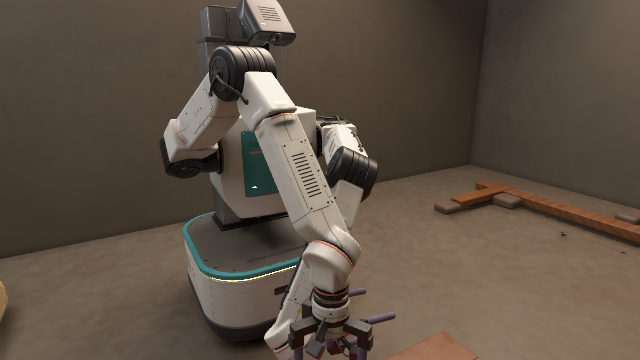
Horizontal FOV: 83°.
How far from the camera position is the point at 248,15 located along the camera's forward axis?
36.58 inches

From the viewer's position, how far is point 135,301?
129.4cm

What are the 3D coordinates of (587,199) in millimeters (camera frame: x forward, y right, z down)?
(2204, 1620, 118)

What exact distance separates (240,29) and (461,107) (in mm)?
2134

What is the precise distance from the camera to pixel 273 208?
109.4cm

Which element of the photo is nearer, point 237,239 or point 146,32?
point 237,239

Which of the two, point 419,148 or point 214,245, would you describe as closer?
point 214,245

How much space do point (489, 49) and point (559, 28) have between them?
0.489 m

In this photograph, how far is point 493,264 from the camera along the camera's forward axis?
1.505 meters

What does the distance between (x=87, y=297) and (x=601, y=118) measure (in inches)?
107.89

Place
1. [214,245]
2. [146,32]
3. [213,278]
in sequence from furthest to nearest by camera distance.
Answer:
[146,32], [214,245], [213,278]

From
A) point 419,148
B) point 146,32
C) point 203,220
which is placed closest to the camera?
point 203,220

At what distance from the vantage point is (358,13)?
2143 millimetres

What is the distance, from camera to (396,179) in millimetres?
2630

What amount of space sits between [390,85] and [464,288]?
57.71 inches

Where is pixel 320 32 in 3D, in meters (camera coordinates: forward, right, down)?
(2.056, 0.003, -0.833)

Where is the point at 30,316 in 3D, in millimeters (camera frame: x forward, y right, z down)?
(1222, -972, 458)

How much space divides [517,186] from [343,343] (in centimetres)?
209.5

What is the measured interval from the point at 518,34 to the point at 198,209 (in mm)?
2373

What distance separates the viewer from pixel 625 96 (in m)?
2.020

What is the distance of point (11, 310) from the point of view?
1.253 metres

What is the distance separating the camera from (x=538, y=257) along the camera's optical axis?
61.21 inches

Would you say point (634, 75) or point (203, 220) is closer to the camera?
point (203, 220)
